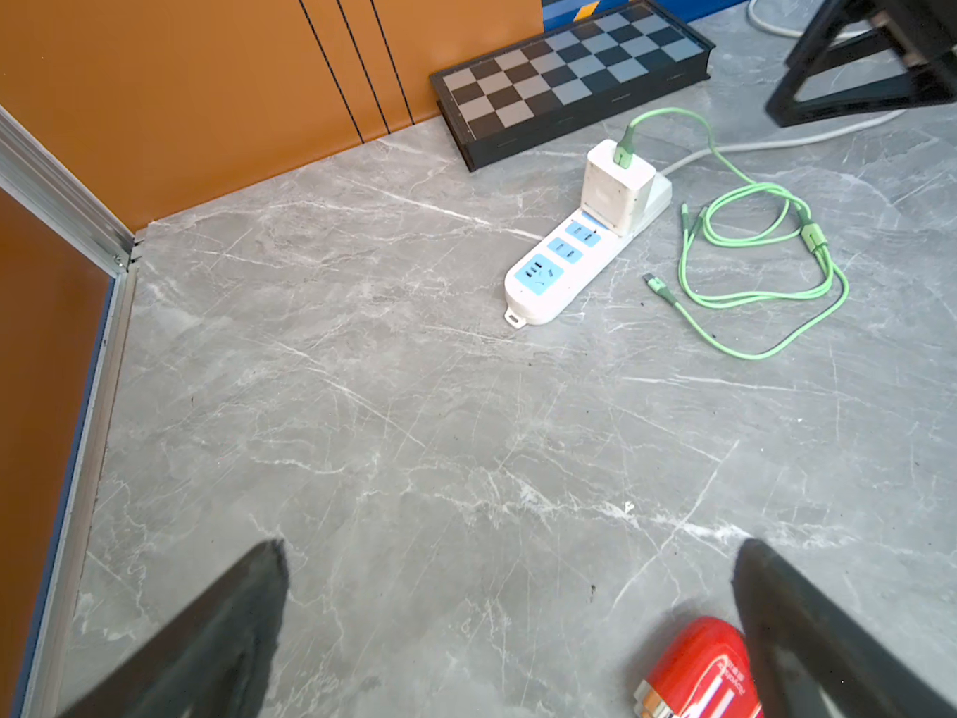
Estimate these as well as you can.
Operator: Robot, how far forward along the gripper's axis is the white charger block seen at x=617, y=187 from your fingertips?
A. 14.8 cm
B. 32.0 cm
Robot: B
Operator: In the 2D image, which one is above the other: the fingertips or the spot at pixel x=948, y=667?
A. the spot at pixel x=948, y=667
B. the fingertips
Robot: B
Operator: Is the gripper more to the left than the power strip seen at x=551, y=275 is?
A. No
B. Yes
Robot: B
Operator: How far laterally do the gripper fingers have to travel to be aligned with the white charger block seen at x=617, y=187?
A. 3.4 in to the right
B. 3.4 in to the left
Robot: A
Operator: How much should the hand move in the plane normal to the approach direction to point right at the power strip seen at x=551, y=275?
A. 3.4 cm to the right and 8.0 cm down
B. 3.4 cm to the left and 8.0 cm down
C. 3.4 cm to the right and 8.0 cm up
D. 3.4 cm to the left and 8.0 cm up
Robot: A
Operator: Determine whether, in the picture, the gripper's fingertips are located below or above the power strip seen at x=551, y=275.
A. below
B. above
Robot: A
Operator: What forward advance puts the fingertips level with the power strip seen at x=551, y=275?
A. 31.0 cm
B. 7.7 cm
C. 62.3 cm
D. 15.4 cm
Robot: A
